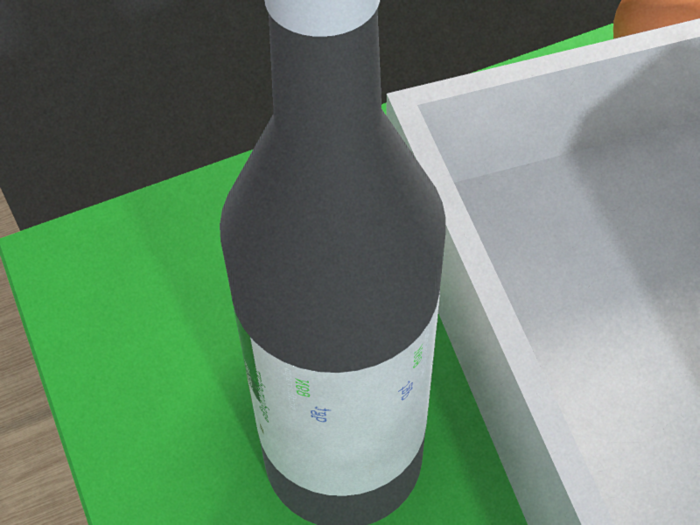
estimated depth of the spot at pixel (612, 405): 20 inches
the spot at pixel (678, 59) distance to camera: 22 inches
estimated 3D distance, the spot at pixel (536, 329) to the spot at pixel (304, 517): 6 inches
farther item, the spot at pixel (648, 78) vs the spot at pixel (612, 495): the spot at pixel (648, 78)
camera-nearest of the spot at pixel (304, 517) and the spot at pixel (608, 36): the spot at pixel (304, 517)
